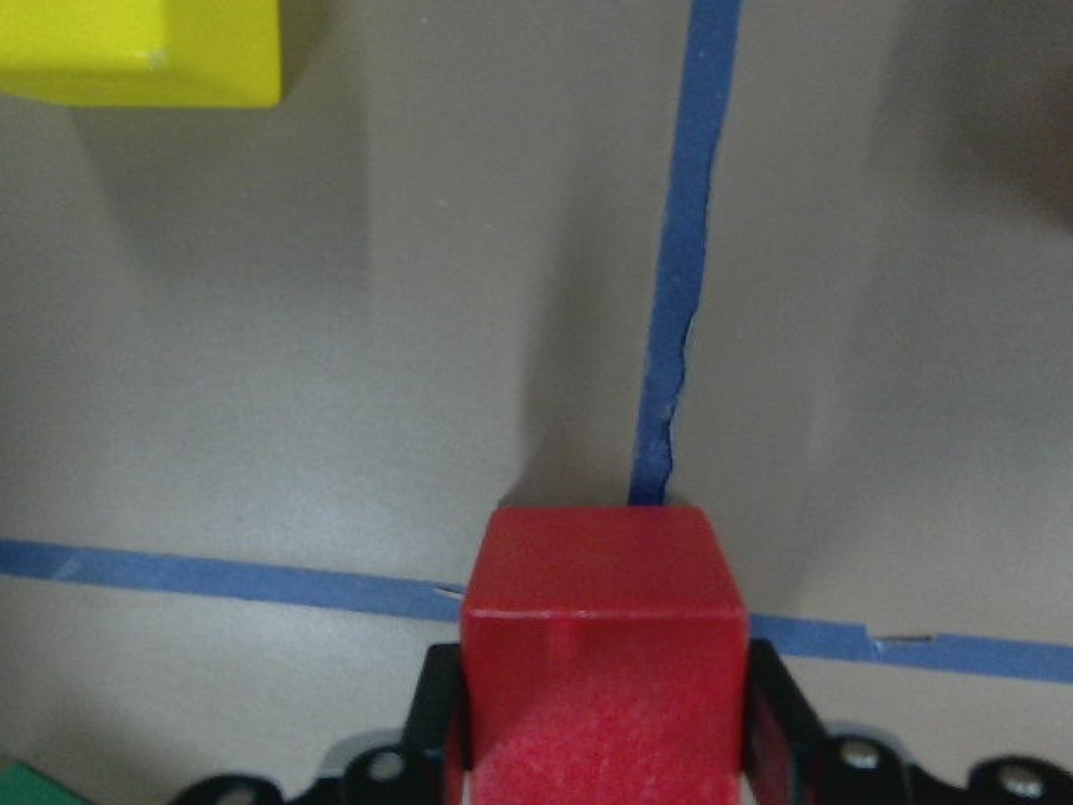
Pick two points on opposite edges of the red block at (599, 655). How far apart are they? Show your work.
True size ≈ 4.9 cm
Endpoints: (463, 655), (745, 655)
Size in the image = 745 - 463 = 282 px
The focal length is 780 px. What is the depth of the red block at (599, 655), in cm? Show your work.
Depth = focal length · true size / size in the image = 780 · 4.9 / 282 = 13.6 cm
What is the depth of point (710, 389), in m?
0.173
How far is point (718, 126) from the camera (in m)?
0.160
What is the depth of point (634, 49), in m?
0.157
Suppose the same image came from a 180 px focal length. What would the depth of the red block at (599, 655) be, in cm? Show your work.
Depth = focal length · true size / size in the image = 180 · 4.9 / 282 = 3.1 cm
